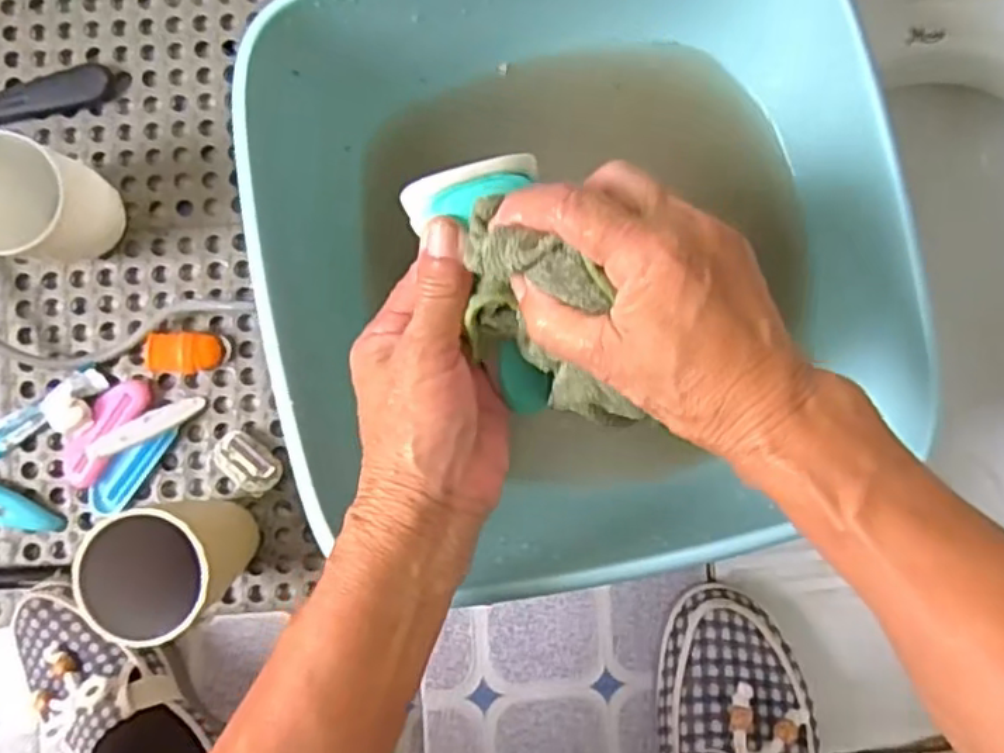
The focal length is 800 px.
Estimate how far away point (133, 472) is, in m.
0.58
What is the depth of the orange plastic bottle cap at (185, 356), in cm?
58.4
